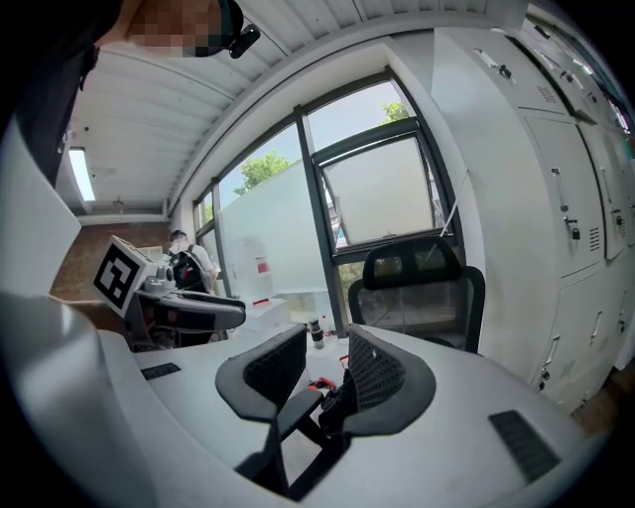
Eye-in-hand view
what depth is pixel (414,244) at 49.3 cm, roughly.
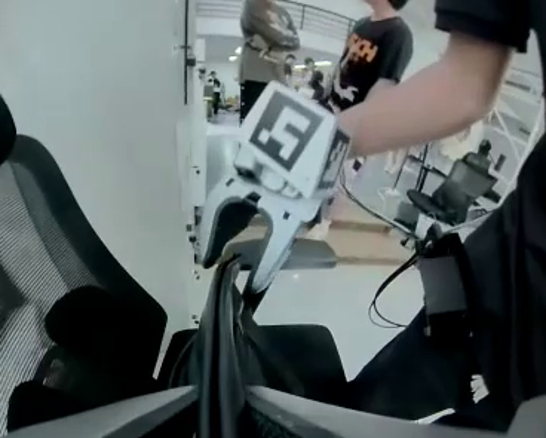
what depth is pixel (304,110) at 18.3 cm, roughly.
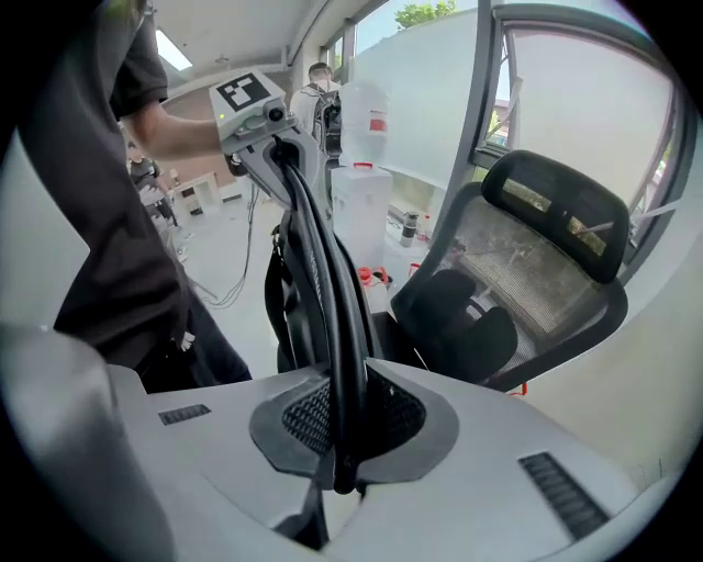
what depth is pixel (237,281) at 150.1 cm, roughly.
